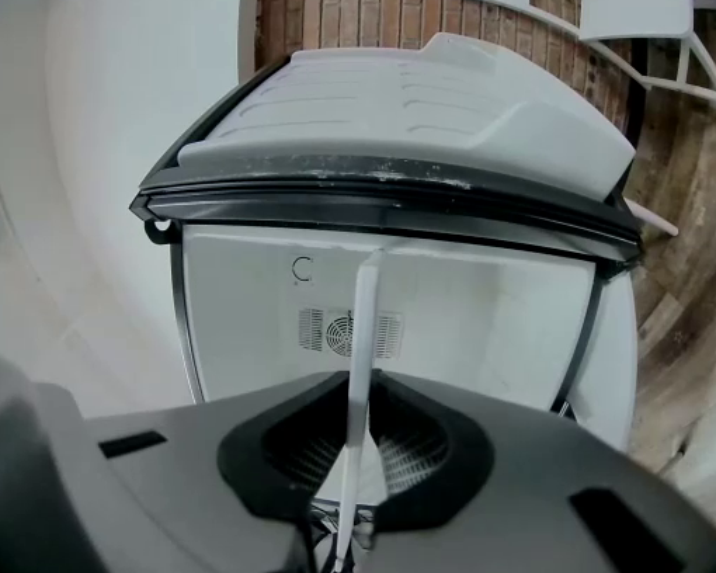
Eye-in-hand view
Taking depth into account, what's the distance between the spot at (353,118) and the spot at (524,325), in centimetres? 32.1 cm
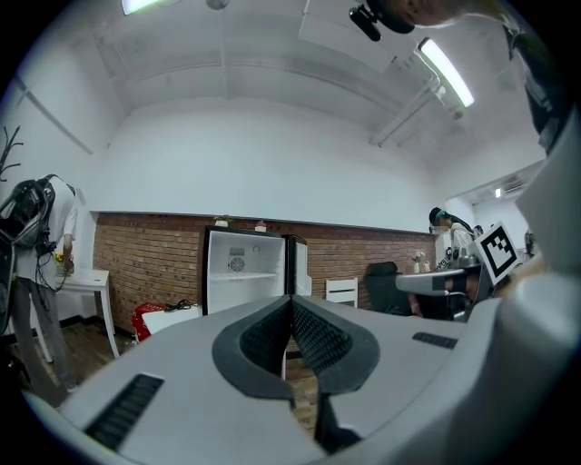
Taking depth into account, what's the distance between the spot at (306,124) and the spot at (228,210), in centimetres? 146.0 cm
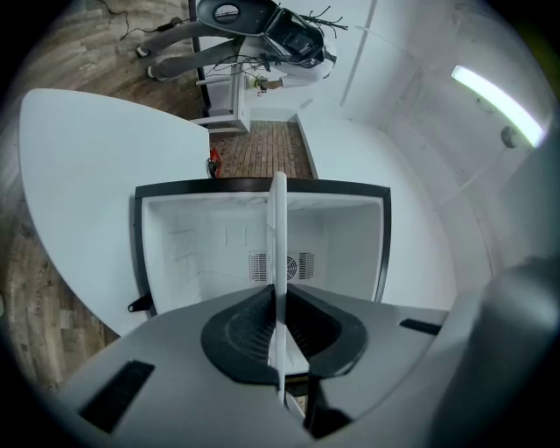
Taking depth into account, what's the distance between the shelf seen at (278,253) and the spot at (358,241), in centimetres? 22.6 cm
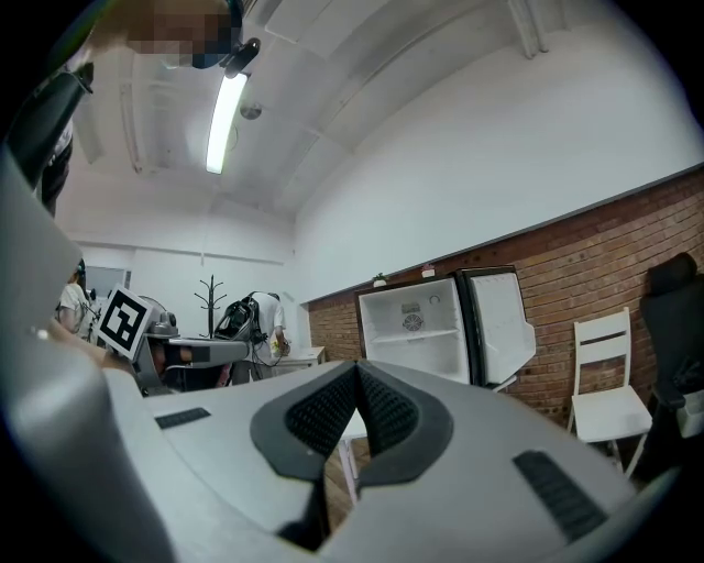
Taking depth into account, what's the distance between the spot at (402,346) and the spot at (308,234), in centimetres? 223.9 cm
